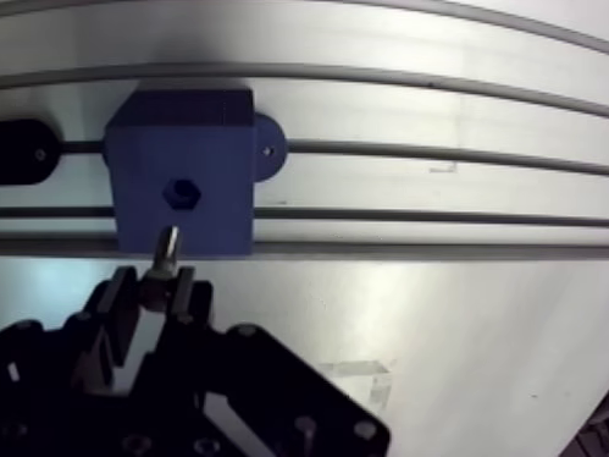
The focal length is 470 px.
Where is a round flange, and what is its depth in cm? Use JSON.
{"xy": [269, 144], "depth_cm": 28.7}
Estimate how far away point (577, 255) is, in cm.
33.4
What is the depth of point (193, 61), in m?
0.267
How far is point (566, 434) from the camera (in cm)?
48.8
